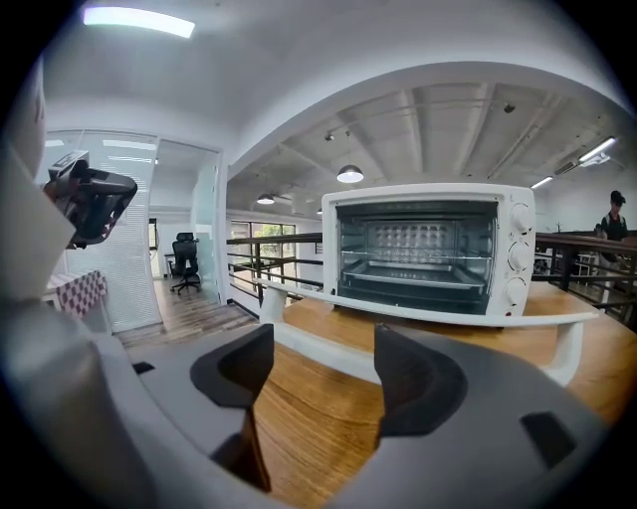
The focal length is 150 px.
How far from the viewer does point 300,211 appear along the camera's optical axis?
5315 millimetres

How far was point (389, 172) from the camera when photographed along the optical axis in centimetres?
494.3

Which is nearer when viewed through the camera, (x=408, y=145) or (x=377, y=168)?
(x=408, y=145)

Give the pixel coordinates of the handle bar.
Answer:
(319, 348)

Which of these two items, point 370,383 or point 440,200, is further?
point 440,200

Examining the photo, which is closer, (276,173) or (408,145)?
(408,145)

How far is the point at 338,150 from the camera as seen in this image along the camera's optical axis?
3.77 m

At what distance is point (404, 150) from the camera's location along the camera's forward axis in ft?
11.90

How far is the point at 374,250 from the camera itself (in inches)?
20.04

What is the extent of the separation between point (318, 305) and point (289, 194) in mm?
5282

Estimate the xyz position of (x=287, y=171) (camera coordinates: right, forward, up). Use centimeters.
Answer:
(-121.5, 467.0, 275.5)

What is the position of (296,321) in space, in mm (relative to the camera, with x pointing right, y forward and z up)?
(-57, 300, -145)

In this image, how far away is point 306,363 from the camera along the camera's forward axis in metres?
0.19

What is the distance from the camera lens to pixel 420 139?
119.61 inches

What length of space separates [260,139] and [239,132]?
2.893 feet

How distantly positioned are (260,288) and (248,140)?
1.97m

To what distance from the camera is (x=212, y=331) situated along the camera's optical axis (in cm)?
131.1

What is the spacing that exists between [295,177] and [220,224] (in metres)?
4.00
